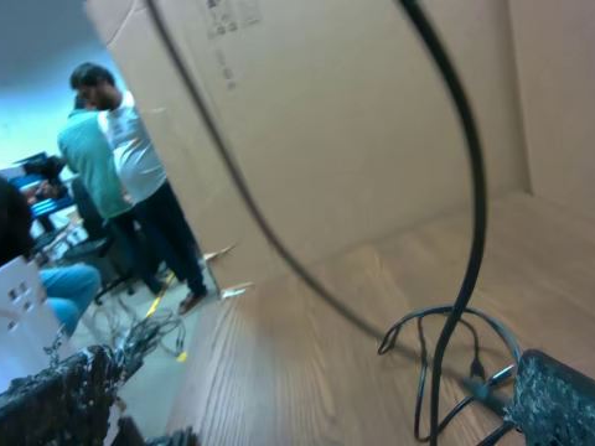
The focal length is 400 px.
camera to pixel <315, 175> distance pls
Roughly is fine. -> 92 cm.
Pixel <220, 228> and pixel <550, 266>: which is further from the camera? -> Pixel <220, 228>.
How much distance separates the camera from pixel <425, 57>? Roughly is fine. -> 84 cm.
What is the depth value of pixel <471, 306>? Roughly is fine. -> 63 cm.
